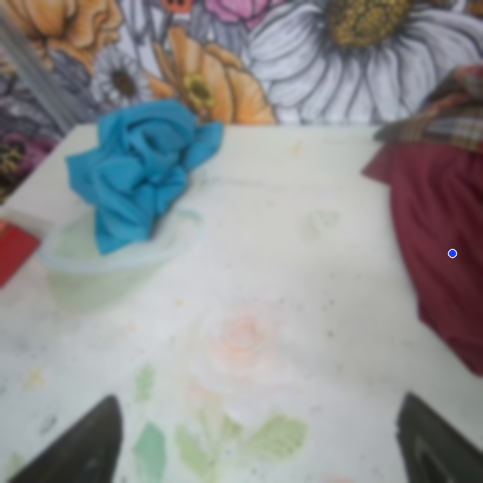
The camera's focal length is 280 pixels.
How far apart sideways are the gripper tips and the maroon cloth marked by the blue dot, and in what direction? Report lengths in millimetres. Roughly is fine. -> 177 right
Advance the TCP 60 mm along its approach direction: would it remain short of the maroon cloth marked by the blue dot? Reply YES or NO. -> YES.
